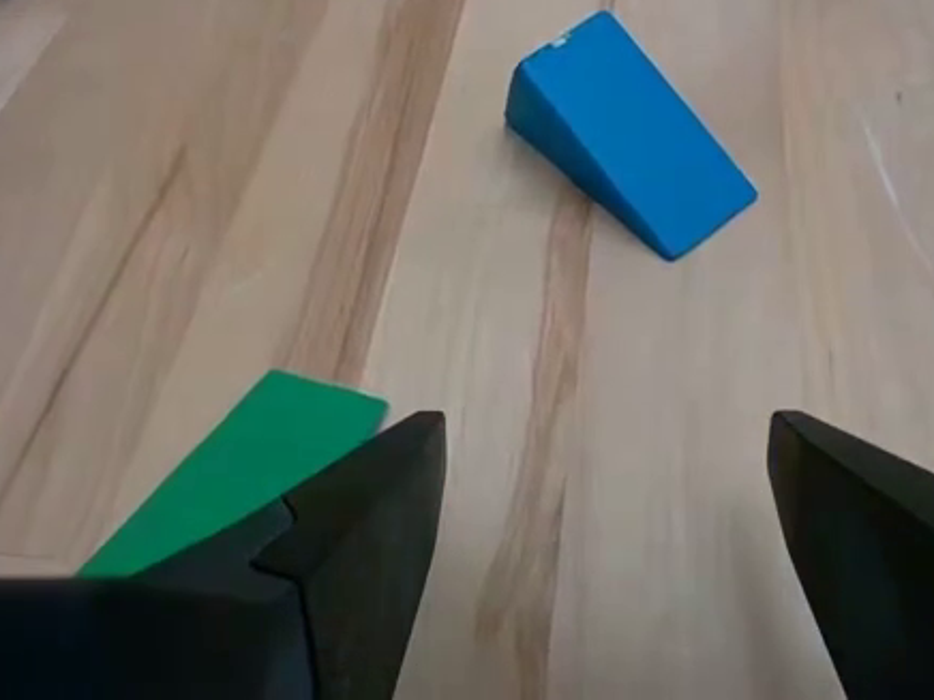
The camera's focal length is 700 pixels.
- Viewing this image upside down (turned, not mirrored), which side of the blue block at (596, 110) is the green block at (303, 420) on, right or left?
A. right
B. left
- A
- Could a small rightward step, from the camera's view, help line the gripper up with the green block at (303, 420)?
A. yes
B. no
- B
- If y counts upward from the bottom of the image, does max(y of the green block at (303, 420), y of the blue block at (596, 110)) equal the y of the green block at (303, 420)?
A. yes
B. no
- B
